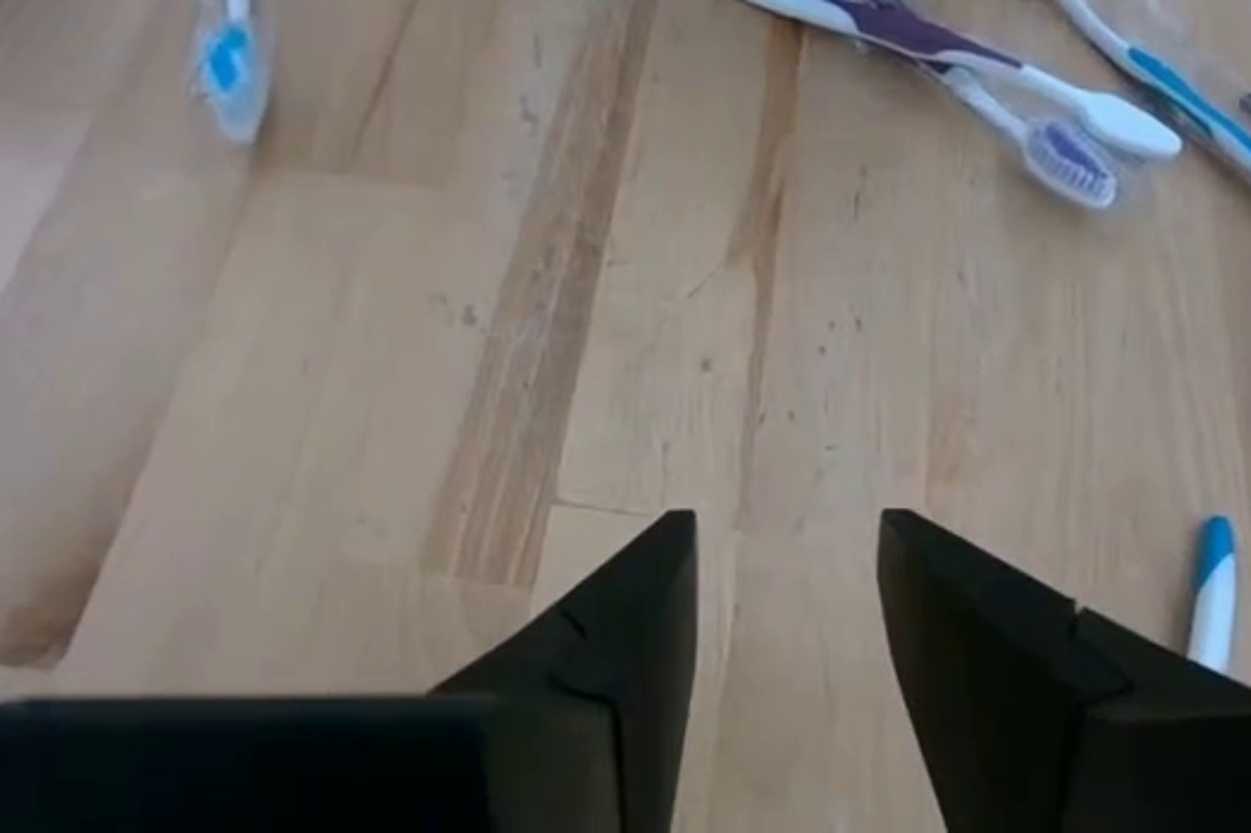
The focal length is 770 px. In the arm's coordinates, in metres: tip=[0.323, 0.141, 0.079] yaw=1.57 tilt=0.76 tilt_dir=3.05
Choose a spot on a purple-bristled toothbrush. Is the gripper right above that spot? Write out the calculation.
Purple-bristled toothbrush: pixel (960, 56)
Where the gripper would land: (729, 618)
Offset right in the image ~ 0.076 m
Offset up in the image ~ 0.178 m
Image right, in the arm's axes = (cos(yaw), sin(yaw)) = (cos(1.57), sin(1.57)) = (0.001, 1.000)
Image up, in the arm's axes = (-sin(yaw), cos(yaw)) = (-1.000, 0.001)
Move = offset right * image right + offset up * image up = 0.076 * (0.001, 1.000) + 0.178 * (-1.000, 0.001) = (-0.178, 0.076) m
New position = tip + move = (0.323, 0.141) + (-0.178, 0.076) = (0.145, 0.217) m
Length of the move = sqrt((-0.178)**2 + 0.076**2) = 0.194 m
Lined up (within 0.02 m)? 0.194 >= 0.02, so no
